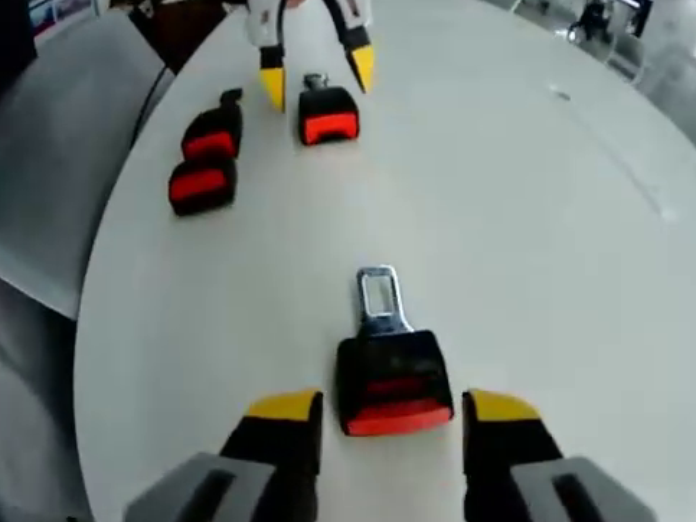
camera range to the point at [362, 59]: 233 mm
more distant: the point at [451, 152] or the point at [157, 95]: the point at [157, 95]
the point at [388, 105] z distance from camera: 286 mm
the point at [212, 437] z distance from camera: 131 mm
